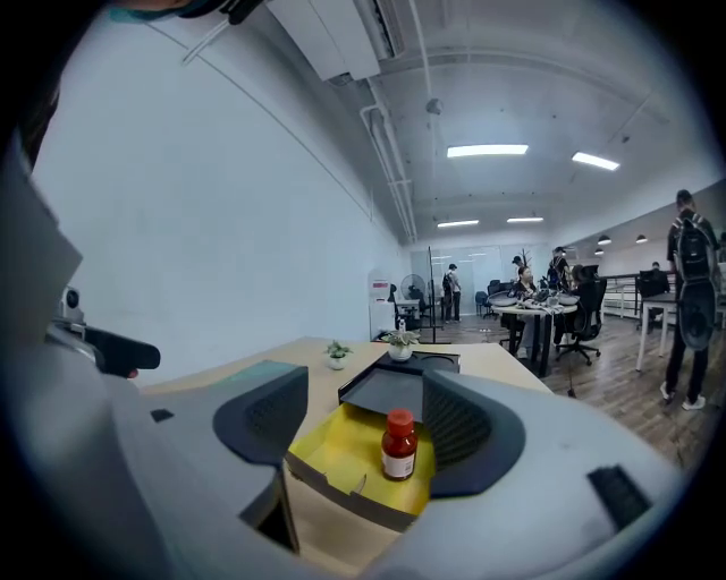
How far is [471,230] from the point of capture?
15.702 ft

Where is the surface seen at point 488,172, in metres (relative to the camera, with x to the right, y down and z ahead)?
(2.974, -2.731, 3.092)

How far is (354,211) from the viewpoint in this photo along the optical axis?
2070 millimetres

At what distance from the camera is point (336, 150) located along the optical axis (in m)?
1.665

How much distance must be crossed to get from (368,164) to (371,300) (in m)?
2.555

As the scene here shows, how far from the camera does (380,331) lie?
2243 millimetres

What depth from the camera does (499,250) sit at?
449.0 cm

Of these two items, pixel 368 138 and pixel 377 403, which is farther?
pixel 368 138

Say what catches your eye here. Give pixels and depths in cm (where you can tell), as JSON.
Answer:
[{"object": "small brown red-capped bottle", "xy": [398, 444], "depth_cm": 16.4}, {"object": "open yellow cardboard box", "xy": [329, 458]}]

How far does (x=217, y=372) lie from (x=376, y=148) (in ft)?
8.491

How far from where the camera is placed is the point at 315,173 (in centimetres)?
127.7

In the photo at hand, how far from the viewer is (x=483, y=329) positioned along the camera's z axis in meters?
3.529

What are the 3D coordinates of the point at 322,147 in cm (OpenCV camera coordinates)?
(-40.6, -137.7, 139.2)

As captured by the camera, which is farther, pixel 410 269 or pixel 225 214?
pixel 410 269

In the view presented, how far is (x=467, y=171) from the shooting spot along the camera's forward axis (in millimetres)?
3182

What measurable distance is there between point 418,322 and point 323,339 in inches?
103.86

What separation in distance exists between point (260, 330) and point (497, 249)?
617.8cm

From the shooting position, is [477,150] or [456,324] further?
[456,324]
